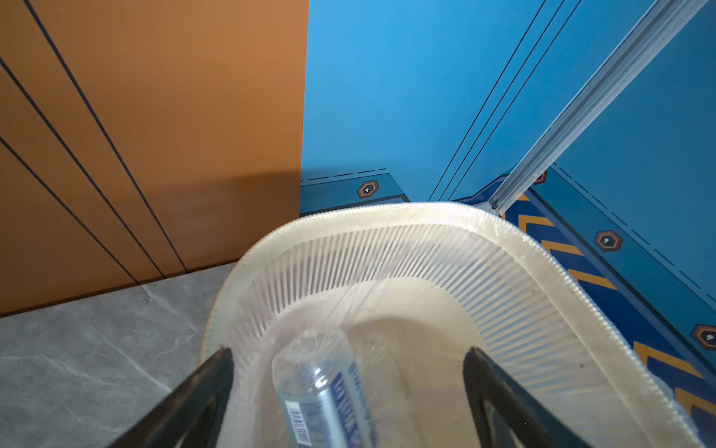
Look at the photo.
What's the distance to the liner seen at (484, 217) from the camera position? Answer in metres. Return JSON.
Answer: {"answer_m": 0.210}
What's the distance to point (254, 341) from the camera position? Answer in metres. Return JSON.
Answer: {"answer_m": 0.182}
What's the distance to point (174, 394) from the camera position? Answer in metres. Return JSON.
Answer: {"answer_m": 0.071}
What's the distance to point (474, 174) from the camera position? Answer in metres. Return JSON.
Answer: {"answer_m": 0.604}
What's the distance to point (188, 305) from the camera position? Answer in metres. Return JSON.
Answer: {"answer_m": 0.405}
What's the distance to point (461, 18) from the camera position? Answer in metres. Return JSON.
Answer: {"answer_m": 0.306}
